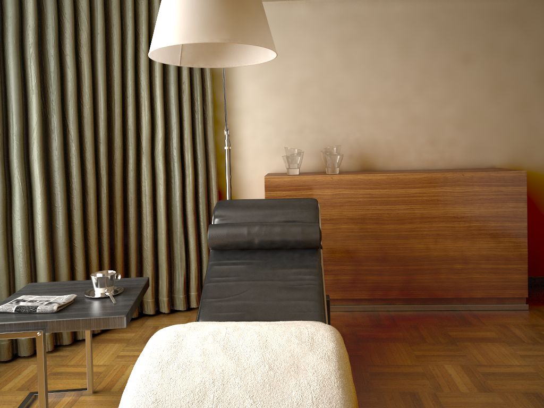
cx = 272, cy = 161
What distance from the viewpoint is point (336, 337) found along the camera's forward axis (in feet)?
4.66

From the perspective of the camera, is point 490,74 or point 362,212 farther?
point 490,74

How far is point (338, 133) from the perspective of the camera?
3475 mm

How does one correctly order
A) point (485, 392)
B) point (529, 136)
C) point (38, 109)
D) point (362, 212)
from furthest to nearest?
point (529, 136) → point (362, 212) → point (38, 109) → point (485, 392)

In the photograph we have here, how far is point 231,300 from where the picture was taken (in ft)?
6.98

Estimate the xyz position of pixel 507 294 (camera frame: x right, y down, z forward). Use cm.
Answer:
(151, 85, 301)

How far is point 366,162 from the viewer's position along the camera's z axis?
3470mm

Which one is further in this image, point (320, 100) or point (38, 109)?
point (320, 100)

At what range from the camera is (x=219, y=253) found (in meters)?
2.39

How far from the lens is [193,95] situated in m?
3.23

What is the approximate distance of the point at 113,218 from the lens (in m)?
2.90

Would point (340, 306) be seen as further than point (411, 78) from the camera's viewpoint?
No

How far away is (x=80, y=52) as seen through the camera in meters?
2.70

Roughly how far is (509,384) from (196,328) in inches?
59.1

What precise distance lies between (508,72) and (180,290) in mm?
2773

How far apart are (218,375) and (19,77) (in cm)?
196

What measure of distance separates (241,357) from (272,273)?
3.05 feet

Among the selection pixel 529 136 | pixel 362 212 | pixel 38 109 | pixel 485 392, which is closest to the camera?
pixel 485 392

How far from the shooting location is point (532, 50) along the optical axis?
3381 mm

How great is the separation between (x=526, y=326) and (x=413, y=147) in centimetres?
136

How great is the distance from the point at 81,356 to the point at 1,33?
1763 mm

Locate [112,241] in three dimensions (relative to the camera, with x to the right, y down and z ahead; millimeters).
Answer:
(-987, 494, 2911)

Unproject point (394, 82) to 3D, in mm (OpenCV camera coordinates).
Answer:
(902, -580, 3441)
